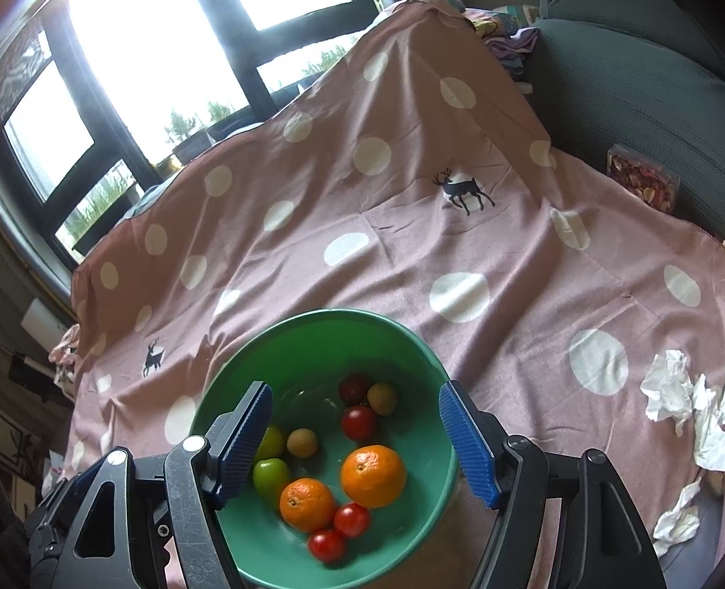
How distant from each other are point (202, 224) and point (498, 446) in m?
0.60

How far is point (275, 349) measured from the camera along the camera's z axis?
241 millimetres

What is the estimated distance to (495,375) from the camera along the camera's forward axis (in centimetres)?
22.2

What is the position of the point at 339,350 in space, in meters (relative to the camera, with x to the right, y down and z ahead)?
(-0.019, 0.048, 0.247)

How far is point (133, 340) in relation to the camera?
1.588 ft

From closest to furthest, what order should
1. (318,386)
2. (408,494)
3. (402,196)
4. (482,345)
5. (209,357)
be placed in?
(408,494), (482,345), (318,386), (209,357), (402,196)

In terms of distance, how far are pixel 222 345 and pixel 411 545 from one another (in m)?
0.29

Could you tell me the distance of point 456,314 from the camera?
0.906 feet

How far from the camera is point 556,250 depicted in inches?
11.30

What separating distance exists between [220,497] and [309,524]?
0.469 ft

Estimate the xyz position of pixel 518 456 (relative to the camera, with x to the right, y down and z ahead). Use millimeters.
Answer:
(45, 45, 65)

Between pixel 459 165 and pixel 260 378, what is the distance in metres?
0.41

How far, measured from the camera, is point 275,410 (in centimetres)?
25.3

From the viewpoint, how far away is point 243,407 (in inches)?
3.68

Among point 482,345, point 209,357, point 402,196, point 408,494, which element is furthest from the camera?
point 402,196

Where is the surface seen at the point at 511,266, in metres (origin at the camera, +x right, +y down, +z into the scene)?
(0.167, -0.033, 0.297)

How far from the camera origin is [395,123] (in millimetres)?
434

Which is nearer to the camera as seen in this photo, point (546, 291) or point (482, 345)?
point (482, 345)

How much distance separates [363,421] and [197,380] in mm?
245

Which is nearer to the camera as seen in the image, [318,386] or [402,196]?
[318,386]

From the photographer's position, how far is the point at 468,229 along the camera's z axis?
36.2 cm

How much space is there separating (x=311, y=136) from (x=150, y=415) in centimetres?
55.5

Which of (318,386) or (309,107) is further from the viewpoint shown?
(309,107)
